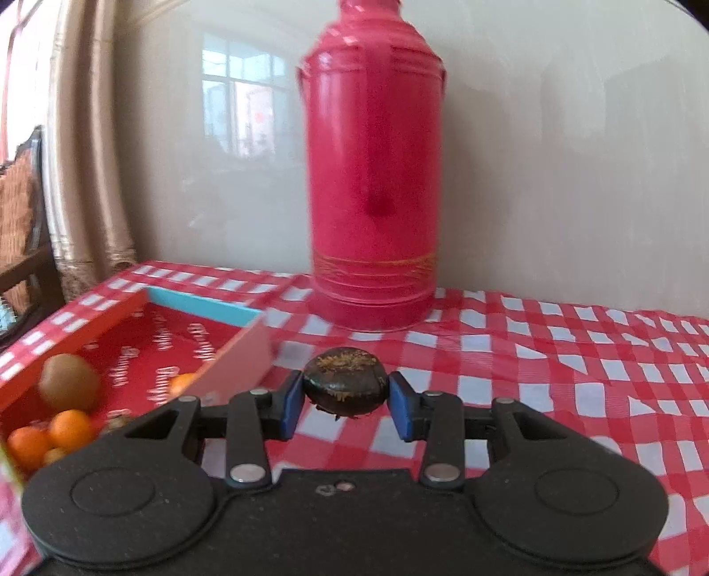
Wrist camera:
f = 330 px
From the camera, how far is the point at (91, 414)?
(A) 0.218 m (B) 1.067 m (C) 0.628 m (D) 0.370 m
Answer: A
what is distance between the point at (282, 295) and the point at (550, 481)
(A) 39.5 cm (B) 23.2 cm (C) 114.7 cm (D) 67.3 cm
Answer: A
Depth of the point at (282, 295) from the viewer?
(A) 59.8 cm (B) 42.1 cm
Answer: B
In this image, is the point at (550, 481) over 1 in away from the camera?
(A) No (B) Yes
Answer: B
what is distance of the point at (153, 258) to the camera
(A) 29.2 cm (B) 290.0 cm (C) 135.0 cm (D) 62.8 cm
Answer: D
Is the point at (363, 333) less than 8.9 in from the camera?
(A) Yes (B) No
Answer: B
